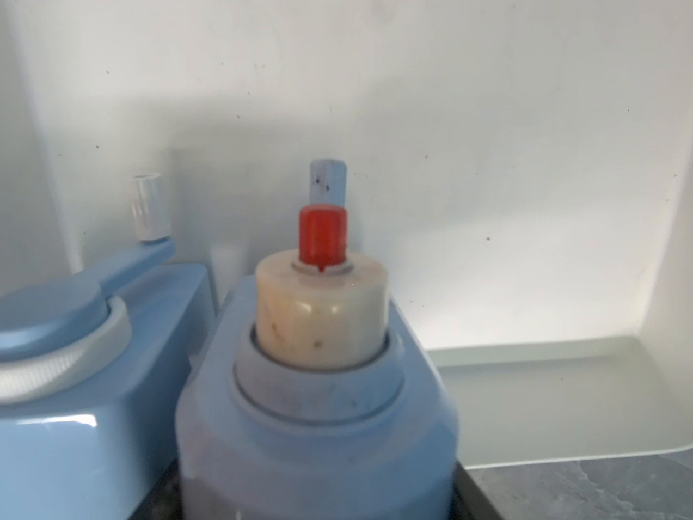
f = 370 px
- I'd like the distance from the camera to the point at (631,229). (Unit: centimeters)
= 17
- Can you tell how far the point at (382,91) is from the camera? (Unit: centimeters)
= 13
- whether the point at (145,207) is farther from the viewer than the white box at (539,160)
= No.
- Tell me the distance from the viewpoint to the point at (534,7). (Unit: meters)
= 0.13
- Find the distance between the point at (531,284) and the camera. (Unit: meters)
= 0.17
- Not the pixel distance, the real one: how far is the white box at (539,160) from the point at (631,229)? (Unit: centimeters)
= 5
